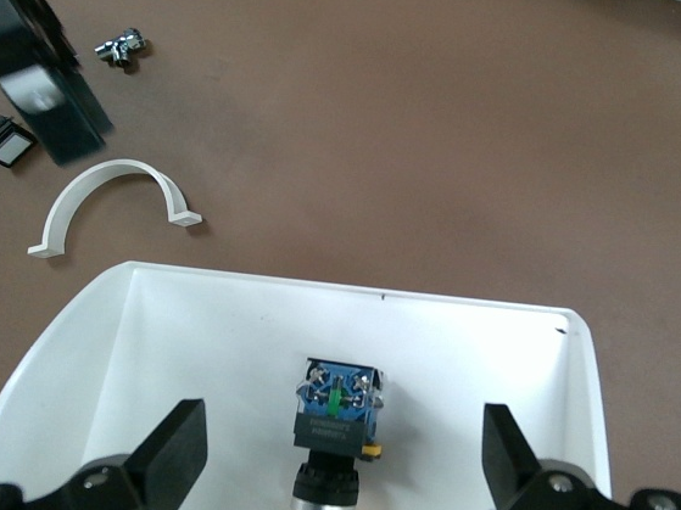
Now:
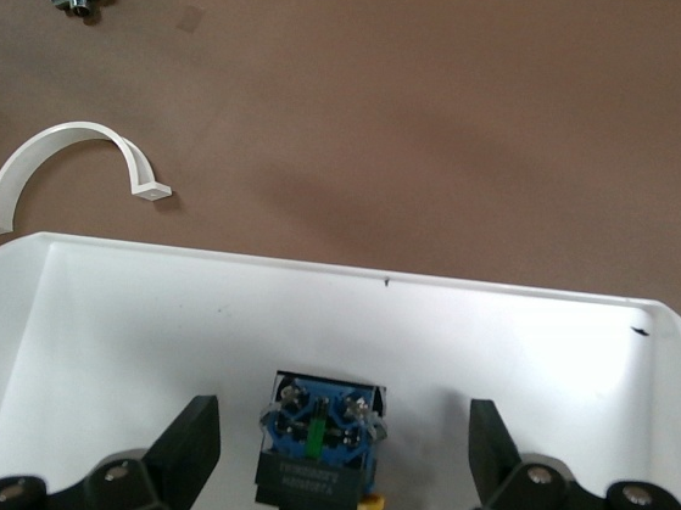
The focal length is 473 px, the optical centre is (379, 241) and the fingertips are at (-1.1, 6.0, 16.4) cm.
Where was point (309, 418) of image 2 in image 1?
[330, 389]
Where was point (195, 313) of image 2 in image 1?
[243, 321]
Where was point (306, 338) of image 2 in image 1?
[326, 337]
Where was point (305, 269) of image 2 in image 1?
[324, 288]
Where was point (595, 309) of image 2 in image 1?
[530, 316]
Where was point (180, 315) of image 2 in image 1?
[232, 323]
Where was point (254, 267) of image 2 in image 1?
[287, 286]
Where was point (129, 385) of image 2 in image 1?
[193, 375]
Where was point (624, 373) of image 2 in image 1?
[549, 362]
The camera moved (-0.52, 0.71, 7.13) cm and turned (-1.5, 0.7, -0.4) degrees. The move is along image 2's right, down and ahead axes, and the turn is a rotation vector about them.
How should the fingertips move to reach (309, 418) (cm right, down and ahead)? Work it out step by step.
Match in image 1: (330, 389)
Lens distortion: small
Corrected for the turn = (330, 389) rotated by (1.5, -0.7, 0.4) degrees = (324, 375)
Parallax in y = 375 - 418 = -43 px
Pixels from centre = 375 - 241 = 134 px
Depth = (focal length × move down - pixels from centre × move ahead) / parallax = (473 × 0.71 - 134 × 7.13) / (-43) = (335.83 - 955.42) / (-43) = -619.59 / (-43) = 14.4 cm
Right of the camera = (x - centre x) × depth / focal length = (309 - 379) × 14.4 / 473 = -2.1 cm
Down from the camera = (y - centre y) × depth / focal length = (418 - 241) × 14.4 / 473 = 5.4 cm
Offset = (right, down, depth) - fingertips = (-2.1, 5.4, 14.4) - (-1.1, 6.0, 16.4) = (-1.0, -0.6, -2.0) cm
Between the fingers? yes
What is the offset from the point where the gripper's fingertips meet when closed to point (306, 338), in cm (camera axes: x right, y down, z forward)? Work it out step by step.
Match in image 1: (326, 337)
Lens distortion: small, but there's too little parallax to triangulate reliably
Depth by eye ≈ 18.2 cm
Right of the camera = (x - centre x) × depth / focal length = (306 - 379) × 18.2 / 473 = -2.8 cm
Down from the camera = (y - centre y) × depth / focal length = (338 - 241) × 18.2 / 473 = 3.7 cm
Offset = (right, down, depth) - fingertips = (-2.8, 3.7, 18.2) - (-1.1, 6.0, 16.4) = (-1.7, -2.3, 1.8) cm
Between the fingers? no
